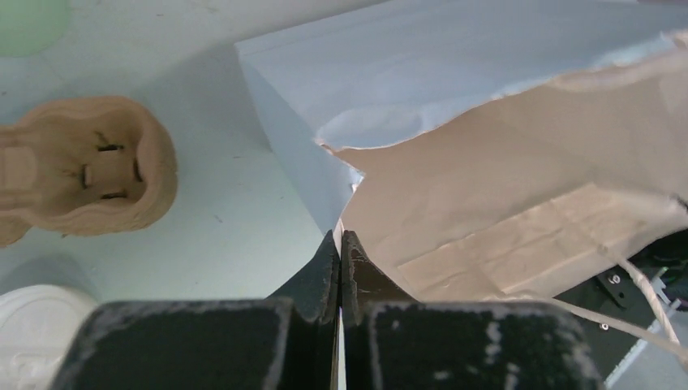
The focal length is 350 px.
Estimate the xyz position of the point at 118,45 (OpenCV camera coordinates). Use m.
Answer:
(-0.240, -0.160, 0.365)

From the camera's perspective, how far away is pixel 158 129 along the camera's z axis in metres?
0.287

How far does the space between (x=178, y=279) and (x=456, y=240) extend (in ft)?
0.849

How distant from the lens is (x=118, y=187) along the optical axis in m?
0.304

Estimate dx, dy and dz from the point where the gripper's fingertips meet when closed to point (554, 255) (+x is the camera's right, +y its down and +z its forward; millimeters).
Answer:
(156, 26, 106)

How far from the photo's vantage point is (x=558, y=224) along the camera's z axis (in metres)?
0.260

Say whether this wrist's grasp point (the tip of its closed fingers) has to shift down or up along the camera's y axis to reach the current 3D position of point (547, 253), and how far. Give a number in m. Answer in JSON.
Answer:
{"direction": "down", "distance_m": 0.024}

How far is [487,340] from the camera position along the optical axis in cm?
3.1

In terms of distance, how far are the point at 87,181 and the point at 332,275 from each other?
301 millimetres

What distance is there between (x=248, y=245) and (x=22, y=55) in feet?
0.971

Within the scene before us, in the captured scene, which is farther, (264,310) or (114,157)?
(114,157)

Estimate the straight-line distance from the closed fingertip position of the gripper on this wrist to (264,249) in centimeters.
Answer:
22.0

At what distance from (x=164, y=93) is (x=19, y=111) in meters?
0.133

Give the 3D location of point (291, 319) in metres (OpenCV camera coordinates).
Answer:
(-0.006, 0.013, 0.036)

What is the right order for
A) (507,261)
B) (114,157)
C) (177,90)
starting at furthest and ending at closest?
(177,90)
(114,157)
(507,261)

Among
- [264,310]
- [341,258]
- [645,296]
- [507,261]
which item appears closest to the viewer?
[264,310]

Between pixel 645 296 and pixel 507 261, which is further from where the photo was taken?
pixel 645 296

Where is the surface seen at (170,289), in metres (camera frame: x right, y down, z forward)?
(-0.167, 0.089, 0.331)

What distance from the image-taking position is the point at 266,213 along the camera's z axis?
0.358m

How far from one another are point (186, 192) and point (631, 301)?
1.655ft

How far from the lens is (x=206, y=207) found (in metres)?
0.349

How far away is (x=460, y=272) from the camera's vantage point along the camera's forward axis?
0.237 meters

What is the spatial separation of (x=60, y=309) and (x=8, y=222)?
0.081 metres

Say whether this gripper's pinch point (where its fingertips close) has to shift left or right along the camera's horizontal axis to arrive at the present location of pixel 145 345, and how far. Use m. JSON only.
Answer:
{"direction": "left", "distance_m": 0.016}

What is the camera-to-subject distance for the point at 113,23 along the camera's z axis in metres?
0.368

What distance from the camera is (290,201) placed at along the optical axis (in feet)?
1.193
